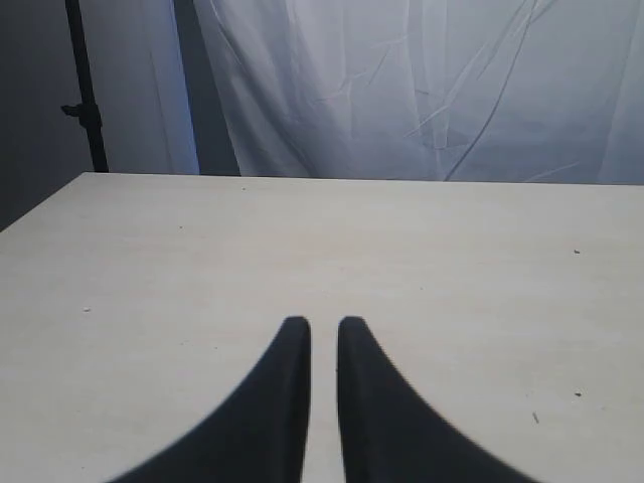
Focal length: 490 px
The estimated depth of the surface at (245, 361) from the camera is 37 cm.
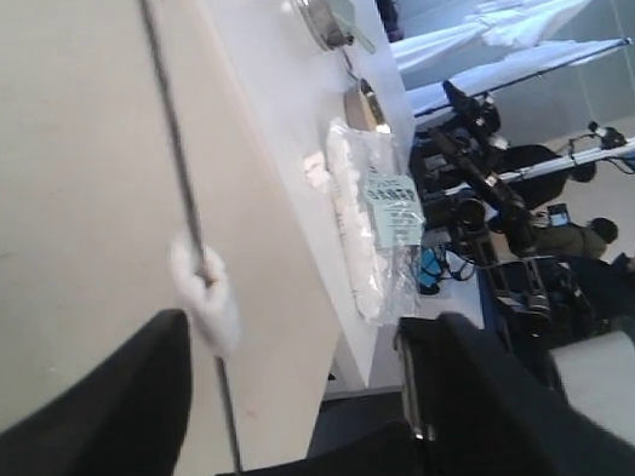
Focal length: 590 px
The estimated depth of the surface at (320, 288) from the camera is 68 cm.
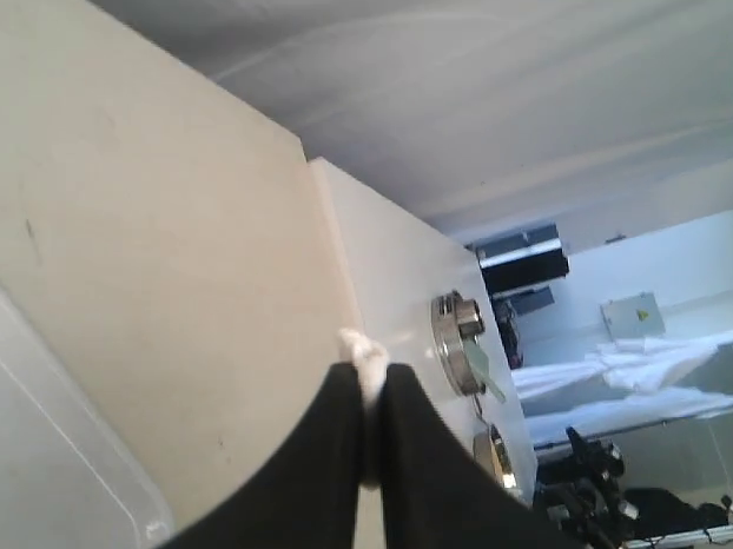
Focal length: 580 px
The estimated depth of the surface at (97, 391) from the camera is 32 cm.
